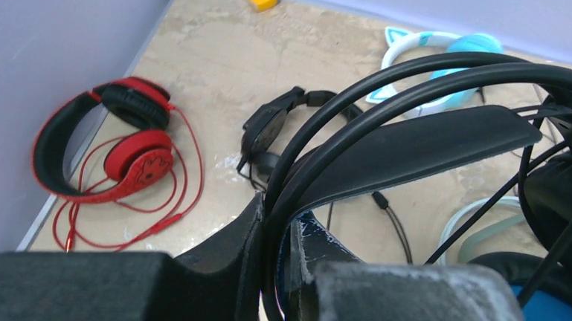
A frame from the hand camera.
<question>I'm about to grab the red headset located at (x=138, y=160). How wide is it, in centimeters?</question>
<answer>17.8 centimeters.</answer>
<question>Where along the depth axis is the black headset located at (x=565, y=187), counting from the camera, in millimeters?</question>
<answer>153 millimeters.</answer>
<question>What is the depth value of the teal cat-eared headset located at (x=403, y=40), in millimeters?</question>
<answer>541 millimeters.</answer>
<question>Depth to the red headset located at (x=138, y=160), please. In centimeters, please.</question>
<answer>37.7 centimeters.</answer>
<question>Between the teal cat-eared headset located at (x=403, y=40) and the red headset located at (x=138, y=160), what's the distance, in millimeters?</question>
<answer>448 millimeters.</answer>
